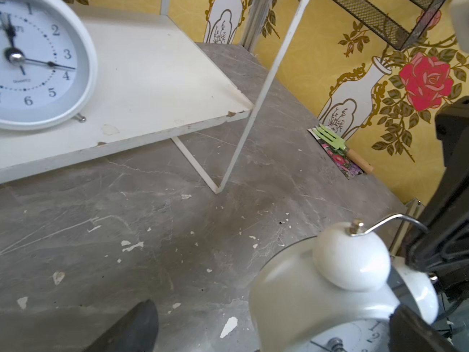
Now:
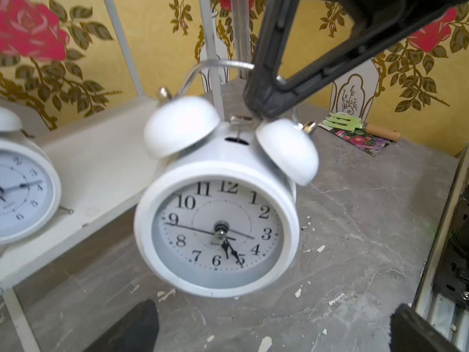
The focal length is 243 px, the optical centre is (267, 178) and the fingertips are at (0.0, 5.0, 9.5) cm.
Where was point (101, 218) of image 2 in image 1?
[121, 143]
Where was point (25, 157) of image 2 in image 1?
[71, 30]
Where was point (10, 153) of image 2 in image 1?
[53, 16]
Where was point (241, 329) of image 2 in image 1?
[209, 303]
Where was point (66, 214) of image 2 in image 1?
[76, 120]
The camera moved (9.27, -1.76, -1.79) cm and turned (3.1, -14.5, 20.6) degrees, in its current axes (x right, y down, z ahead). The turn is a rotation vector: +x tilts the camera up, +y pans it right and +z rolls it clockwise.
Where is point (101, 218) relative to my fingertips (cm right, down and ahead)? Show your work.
Same point in image 1: (121, 143)
Lens distortion: small
Corrected for the turn = (121, 143) rotated by (-3.1, 14.5, -20.6) degrees = (194, 197)
Parallax in x = 194 - 101 = 93 px
Pixels from centre = 194 - 267 = -73 px
Depth = (focal length * move right - pixels from centre * move ahead) / parallax = (243 * 9.27 - (-73) * (-1.79)) / 93 = (2252.61 - 130.67) / 93 = 2121.94 / 93 = 22.8 cm
Right of the camera ≈ -15.6 cm
Down from the camera ≈ 3.5 cm
From the fingertips = (right, down, depth) - fingertips = (-15.6, 3.5, 22.8) - (0.0, 5.0, 9.5) = (-15.6, -1.5, 13.3) cm
Is that point where the fingertips would close? no
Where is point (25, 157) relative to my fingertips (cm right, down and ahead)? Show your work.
Same point in image 1: (71, 30)
Lens distortion: small
Corrected for the turn = (71, 30) rotated by (-3.1, 14.5, -20.6) degrees = (130, 123)
Parallax in x = 130 - 25 = 105 px
Pixels from centre = 130 - 267 = -137 px
Depth = (focal length * move right - pixels from centre * move ahead) / parallax = (243 * 9.27 - (-137) * (-1.79)) / 105 = (2252.61 - 245.23) / 105 = 2007.38 / 105 = 19.1 cm
Right of the camera = (x - centre x) * depth / focal length = (25 - 267) * 19.1 / 243 = -19.0 cm
Down from the camera = (y - centre y) * depth / focal length = (157 - 178) * 19.1 / 243 = -1.7 cm
From the fingertips = (right, down, depth) - fingertips = (-19.0, -1.7, 19.1) - (0.0, 5.0, 9.5) = (-19.0, -6.7, 9.6) cm
Is that point where the fingertips would close? no
